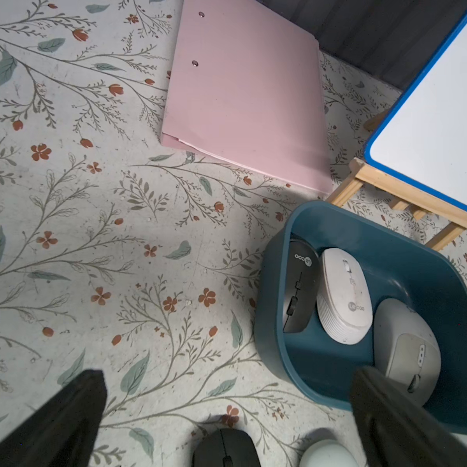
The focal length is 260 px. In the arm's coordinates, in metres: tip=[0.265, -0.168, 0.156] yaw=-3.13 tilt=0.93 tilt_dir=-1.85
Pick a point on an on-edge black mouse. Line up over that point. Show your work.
On-edge black mouse: at (226, 448)
Spot straight below the gripper: (161, 365)
Gap right in the image ~ 0.051 m
Gap up in the image ~ -0.054 m
Image right, in the arm's axes = (cos(yaw), sin(yaw)) = (cos(-3.13), sin(-3.13)) = (-1.000, -0.012)
Image up, in the arm's axes = (-sin(yaw), cos(yaw)) = (0.012, -1.000)
Move = gap right * image right + gap up * image up = 0.051 * (-1.000, -0.012) + (-0.054) * (0.012, -1.000) = (-0.052, 0.053) m
Goal = tip + move = (0.265, -0.168) + (-0.052, 0.053) = (0.213, -0.115) m
Length of the move = sqrt((-0.052)**2 + 0.053**2) = 0.074 m
Lined up to begin with (within 0.02 m)? 0.074 >= 0.02, so no
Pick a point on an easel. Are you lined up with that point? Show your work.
Easel: at (410, 197)
Spot straight below the gripper: (161, 365)
Gap right in the image ~ 0.237 m
Gap up in the image ~ 0.153 m
Image right, in the arm's axes = (cos(yaw), sin(yaw)) = (cos(-3.13), sin(-3.13)) = (-1.000, -0.012)
Image up, in the arm's axes = (-sin(yaw), cos(yaw)) = (0.012, -1.000)
Move = gap right * image right + gap up * image up = 0.237 * (-1.000, -0.012) + 0.153 * (0.012, -1.000) = (-0.235, -0.156) m
Goal = tip + move = (0.265, -0.168) + (-0.235, -0.156) = (0.030, -0.324) m
Length of the move = sqrt((-0.235)**2 + (-0.156)**2) = 0.282 m
Lined up (within 0.02 m)? 0.282 >= 0.02, so no
